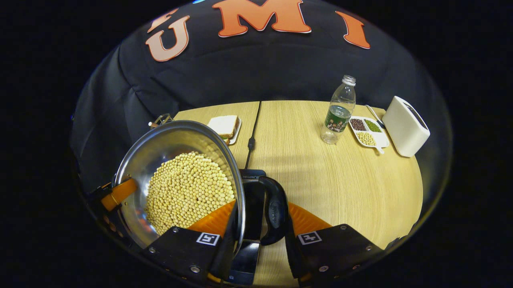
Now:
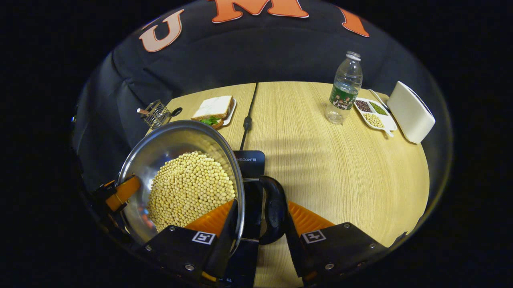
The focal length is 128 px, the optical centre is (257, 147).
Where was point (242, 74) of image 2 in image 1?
[247, 90]
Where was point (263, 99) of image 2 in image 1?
[266, 120]
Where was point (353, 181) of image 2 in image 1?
[341, 195]
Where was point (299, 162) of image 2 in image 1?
[295, 178]
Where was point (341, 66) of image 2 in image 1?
[337, 91]
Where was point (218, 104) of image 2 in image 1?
[224, 123]
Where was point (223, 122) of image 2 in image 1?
[229, 141]
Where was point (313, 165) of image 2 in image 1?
[307, 180]
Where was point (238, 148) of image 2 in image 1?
[243, 166]
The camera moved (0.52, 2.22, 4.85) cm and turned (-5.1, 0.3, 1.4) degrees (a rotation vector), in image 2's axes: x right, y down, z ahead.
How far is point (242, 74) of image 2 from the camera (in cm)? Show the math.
In image 1: (247, 90)
Lens distortion: too large to triangulate
Depth by eye ≈ 49.8 cm
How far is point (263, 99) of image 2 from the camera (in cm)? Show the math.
In image 1: (266, 120)
Lens distortion: too large to triangulate
Depth by eye ≈ 39.9 cm
